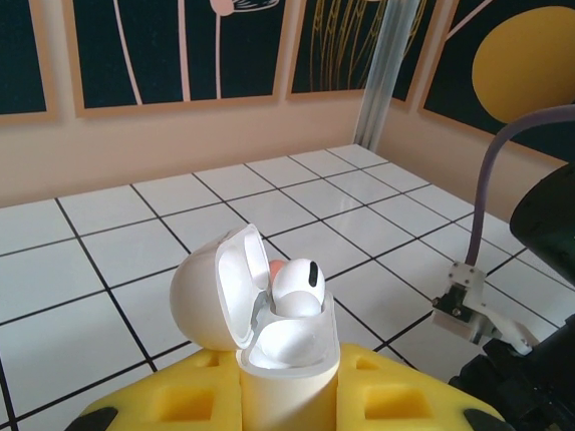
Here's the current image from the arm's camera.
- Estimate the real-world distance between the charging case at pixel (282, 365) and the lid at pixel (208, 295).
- Roughly 21 millimetres
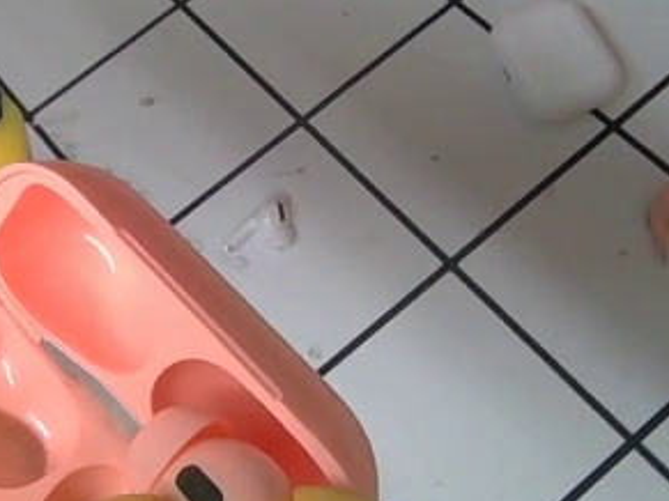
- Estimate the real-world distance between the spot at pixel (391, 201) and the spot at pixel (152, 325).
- Roughly 323 millimetres
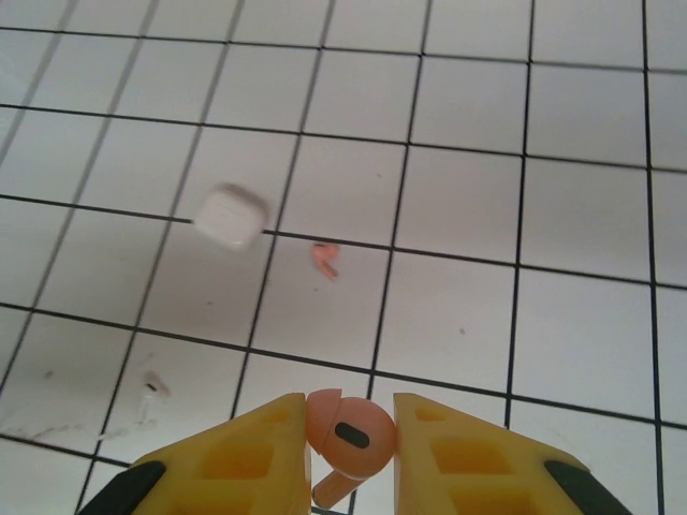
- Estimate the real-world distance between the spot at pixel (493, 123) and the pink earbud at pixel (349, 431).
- Roughly 358 millimetres
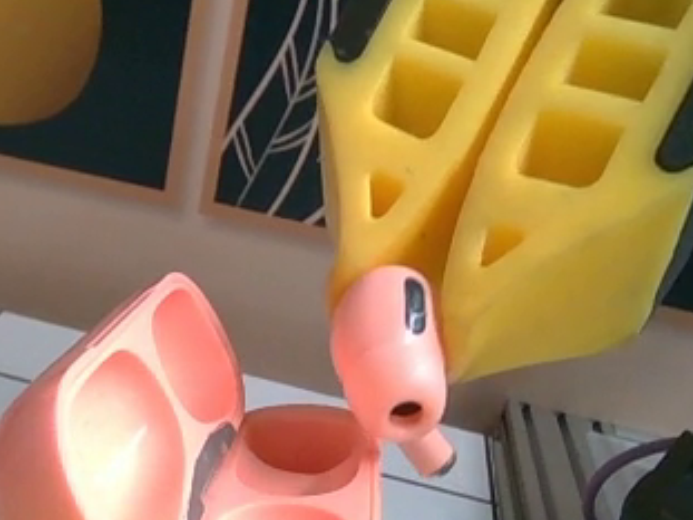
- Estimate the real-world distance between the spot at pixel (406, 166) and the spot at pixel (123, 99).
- Roughly 621 millimetres
